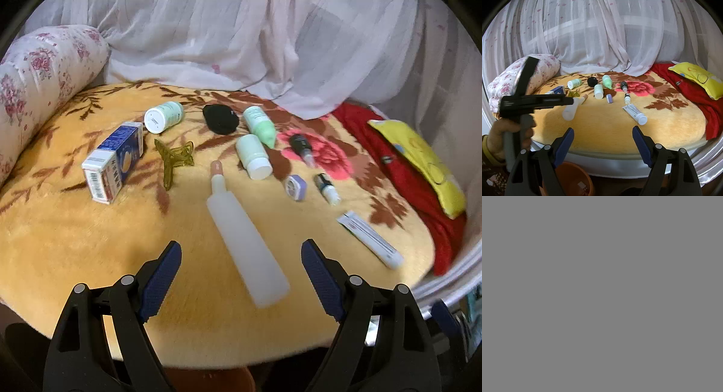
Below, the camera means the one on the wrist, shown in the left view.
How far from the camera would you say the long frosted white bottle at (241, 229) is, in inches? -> approx. 5.9 inches
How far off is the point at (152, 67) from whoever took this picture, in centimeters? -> approx. 42.4 centimeters
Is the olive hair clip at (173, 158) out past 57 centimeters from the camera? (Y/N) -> N
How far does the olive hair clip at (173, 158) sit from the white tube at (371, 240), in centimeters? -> approx. 28.7 centimeters
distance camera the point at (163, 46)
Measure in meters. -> approx. 0.389 meters
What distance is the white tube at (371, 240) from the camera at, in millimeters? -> approx. 191 millimeters
